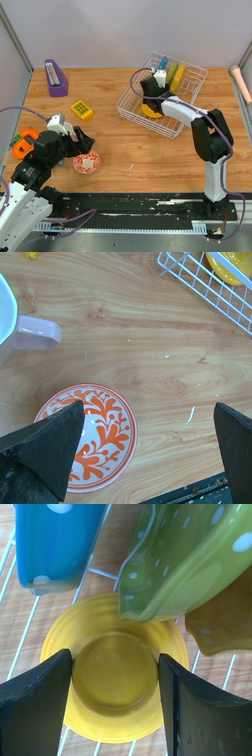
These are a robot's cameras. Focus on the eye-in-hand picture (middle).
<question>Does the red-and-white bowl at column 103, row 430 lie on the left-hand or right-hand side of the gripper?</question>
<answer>left</answer>
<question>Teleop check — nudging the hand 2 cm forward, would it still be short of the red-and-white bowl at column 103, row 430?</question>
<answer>yes</answer>
